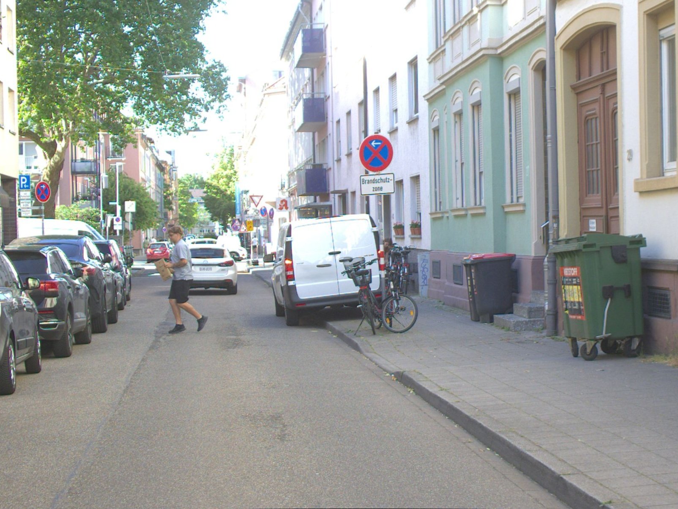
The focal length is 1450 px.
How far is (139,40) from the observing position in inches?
2655

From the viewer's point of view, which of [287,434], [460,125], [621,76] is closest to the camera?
[287,434]

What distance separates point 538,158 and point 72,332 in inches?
306

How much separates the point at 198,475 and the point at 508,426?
8.91 ft

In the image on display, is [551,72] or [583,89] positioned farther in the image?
[551,72]

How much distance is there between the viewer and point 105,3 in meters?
63.9

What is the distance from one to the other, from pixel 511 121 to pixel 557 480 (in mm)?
15422

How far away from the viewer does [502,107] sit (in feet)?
78.3

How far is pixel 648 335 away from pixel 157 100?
55543 millimetres

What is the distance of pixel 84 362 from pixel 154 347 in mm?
2533

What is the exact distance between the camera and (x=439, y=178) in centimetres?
3272

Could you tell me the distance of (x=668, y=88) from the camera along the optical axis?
16.0 metres

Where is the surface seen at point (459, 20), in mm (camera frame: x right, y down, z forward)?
(2351, -4497, 28148)

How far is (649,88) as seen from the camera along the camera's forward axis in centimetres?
1632

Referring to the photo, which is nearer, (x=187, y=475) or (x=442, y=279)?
(x=187, y=475)

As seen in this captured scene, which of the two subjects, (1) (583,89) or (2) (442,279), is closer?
(1) (583,89)

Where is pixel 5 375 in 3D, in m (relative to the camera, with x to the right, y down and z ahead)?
(-3.36, 1.21, 14.69)

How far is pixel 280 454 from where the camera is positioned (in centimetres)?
1055

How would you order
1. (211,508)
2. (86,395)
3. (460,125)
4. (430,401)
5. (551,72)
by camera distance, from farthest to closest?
(460,125) → (551,72) → (86,395) → (430,401) → (211,508)

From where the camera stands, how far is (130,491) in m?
8.88

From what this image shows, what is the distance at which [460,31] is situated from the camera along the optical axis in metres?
28.0

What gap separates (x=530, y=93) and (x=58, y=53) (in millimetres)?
46222

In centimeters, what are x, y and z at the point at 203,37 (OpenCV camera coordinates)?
(-671, -1069, 7207)
